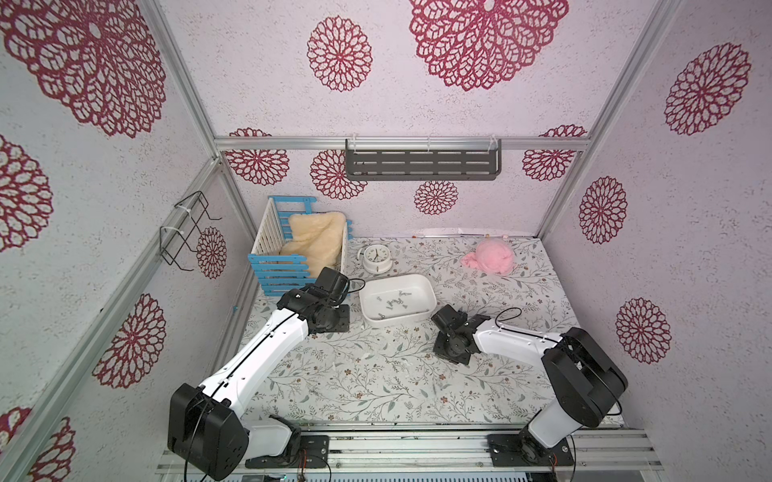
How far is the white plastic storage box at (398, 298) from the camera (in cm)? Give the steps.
True span ≈ 26.6 cm
Endpoints: (360, 305), (436, 292)
Span in the image = √((436 − 360)² + (305 − 292)²) = 77 px
Focal length ≈ 300 px
Depth = focal length × true span / span in the image = 300 × 26.6 / 77 = 103.6 cm
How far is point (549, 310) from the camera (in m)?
1.02
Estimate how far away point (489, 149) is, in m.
0.95
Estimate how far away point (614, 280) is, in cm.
89.1
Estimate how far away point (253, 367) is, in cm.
45.2
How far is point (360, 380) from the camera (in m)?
0.87
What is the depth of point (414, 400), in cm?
83.6
